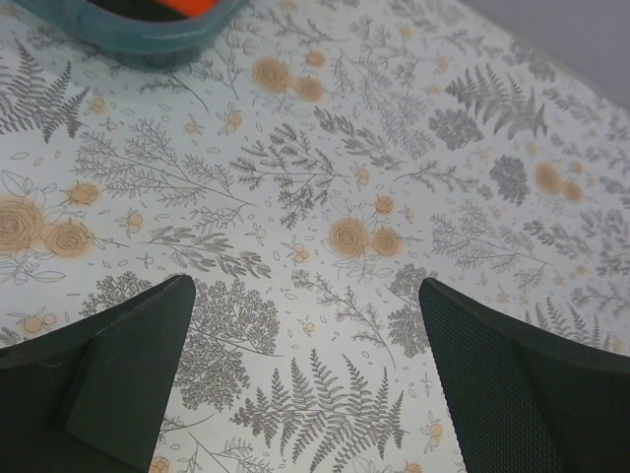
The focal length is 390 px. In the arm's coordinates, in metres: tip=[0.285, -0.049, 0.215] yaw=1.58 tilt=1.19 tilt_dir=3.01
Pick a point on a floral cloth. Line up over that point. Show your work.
Floral cloth: at (352, 150)
Spot straight below the gripper: (226, 322)
Offset right in the picture ≈ 0.116 m
Offset up in the picture ≈ 0.177 m
Picture right, in the arm's axes = (cos(yaw), sin(yaw)) = (cos(1.58), sin(1.58)) = (-0.009, 1.000)
Picture up, in the arm's axes = (-sin(yaw), cos(yaw)) = (-1.000, -0.009)
Move = offset right × picture right + offset up × picture up = 0.116 × (-0.009, 1.000) + 0.177 × (-1.000, -0.009) = (-0.178, 0.114) m
New position = tip + move = (0.285, -0.049) + (-0.178, 0.114) = (0.107, 0.065) m
Distance to move = √((-0.178)² + 0.114²) = 0.211 m
Lined up to begin with (within 0.02 m)? 0.211 ≥ 0.02, so no
